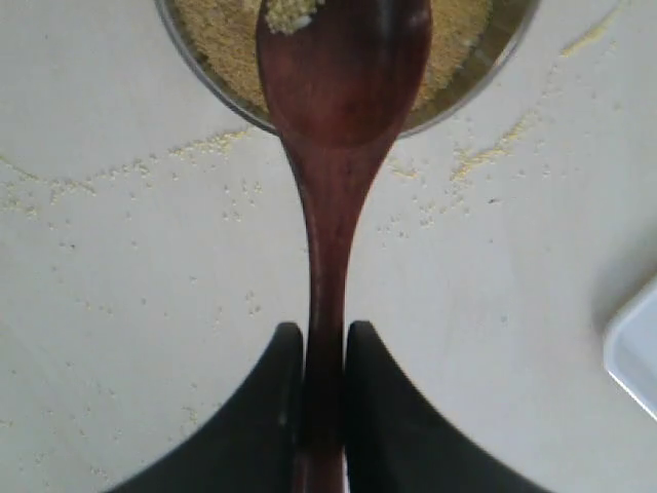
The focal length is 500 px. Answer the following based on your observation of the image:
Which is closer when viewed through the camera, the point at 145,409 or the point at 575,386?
the point at 145,409

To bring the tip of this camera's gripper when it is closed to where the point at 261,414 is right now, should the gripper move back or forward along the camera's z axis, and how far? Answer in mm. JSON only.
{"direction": "back", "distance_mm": 41}

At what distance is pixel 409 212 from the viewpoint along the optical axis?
0.274 m

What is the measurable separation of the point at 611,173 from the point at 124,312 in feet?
0.905

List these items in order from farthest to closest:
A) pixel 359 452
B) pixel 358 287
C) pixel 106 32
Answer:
1. pixel 358 287
2. pixel 106 32
3. pixel 359 452

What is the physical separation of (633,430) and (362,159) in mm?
356

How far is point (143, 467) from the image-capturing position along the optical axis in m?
0.299

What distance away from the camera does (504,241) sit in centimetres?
28.9

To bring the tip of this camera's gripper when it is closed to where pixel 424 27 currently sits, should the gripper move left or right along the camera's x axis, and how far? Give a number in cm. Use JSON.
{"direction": "right", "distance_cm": 2.1}

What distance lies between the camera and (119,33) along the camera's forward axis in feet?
0.735

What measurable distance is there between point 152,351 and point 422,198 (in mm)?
168

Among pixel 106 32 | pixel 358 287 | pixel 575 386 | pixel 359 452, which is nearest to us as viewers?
pixel 359 452

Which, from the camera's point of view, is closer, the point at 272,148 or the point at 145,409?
the point at 272,148

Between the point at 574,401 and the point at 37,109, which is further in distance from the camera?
the point at 574,401

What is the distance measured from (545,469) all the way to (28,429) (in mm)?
327

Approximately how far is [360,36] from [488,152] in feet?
0.599

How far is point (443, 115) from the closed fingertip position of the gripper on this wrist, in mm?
112

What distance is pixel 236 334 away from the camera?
0.281 meters

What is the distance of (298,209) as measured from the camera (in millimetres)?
263

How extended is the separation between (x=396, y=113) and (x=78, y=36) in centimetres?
17.7

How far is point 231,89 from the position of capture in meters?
0.188

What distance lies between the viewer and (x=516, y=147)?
27.1cm

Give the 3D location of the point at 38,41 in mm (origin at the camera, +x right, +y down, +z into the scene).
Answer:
(-124, -79, 220)

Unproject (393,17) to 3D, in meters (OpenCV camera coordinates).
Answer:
(0.014, -0.043, 0.106)

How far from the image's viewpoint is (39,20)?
0.218m

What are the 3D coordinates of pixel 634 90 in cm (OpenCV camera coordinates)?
(16.4, -7.1, 27.1)

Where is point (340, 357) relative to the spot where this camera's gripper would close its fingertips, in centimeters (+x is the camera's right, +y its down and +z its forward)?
(0.3, -0.4, -1.5)
